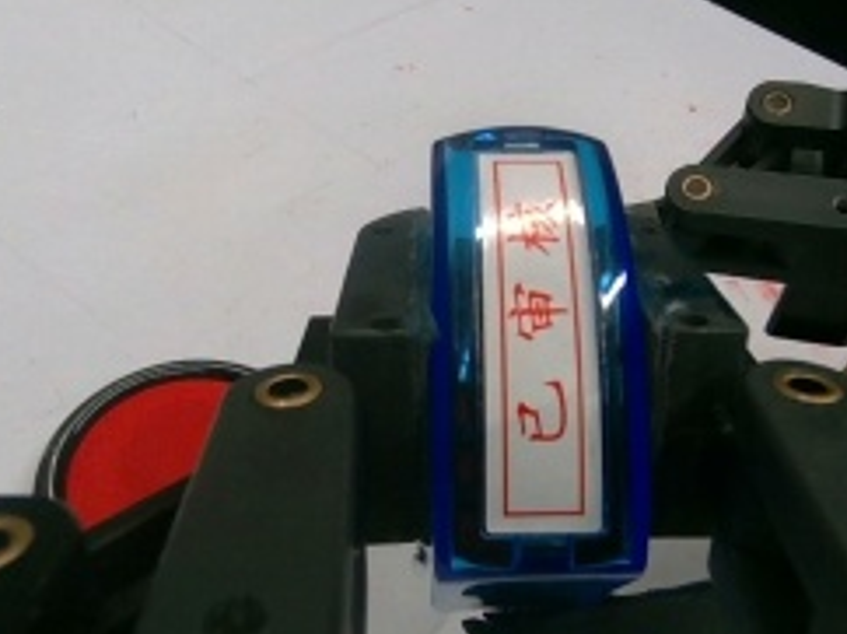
Q: How wide is the blue plastic rectangular stamp from the gripper's point of view, in cm?
A: 2.4 cm
Q: How much length does the blue plastic rectangular stamp have, in cm?
A: 6.2 cm
